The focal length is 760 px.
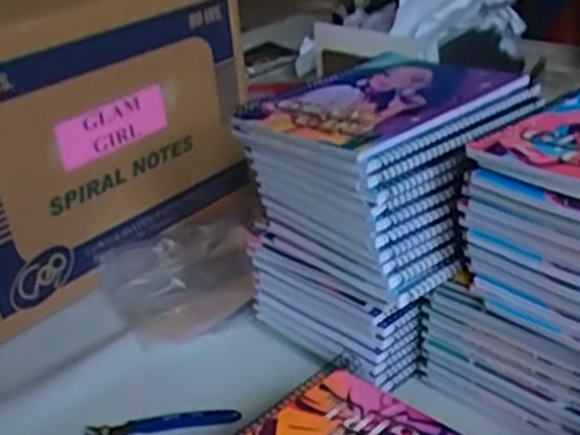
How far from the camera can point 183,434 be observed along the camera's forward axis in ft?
2.04

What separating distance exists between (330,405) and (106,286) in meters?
0.37

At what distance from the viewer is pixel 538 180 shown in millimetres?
478

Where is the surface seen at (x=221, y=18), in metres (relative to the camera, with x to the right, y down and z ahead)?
(-0.078, -0.228, 0.871)

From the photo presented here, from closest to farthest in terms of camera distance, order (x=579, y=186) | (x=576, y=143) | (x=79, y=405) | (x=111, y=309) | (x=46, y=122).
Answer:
(x=579, y=186) → (x=576, y=143) → (x=79, y=405) → (x=46, y=122) → (x=111, y=309)

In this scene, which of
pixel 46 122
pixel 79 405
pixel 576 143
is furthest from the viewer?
pixel 46 122

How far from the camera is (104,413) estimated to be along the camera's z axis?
645 mm

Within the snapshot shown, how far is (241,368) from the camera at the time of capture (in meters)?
0.72

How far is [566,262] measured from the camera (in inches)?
19.12

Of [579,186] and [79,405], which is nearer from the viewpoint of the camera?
[579,186]

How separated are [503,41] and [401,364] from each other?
2.859 feet

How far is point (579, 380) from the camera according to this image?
0.53m

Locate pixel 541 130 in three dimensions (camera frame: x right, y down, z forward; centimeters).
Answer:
(17.3, -6.0, 52.7)

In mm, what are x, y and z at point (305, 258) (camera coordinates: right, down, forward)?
(13, 35, 652)

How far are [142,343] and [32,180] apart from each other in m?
0.19

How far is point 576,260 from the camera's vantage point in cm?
47.8

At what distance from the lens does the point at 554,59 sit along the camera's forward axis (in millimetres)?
1334

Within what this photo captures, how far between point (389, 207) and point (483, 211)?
64 millimetres

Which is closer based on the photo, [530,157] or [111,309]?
[530,157]

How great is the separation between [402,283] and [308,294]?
5.03 inches

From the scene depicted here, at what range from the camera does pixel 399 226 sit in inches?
21.54

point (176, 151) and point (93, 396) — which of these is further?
point (176, 151)

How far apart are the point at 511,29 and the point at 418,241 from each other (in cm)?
90.2
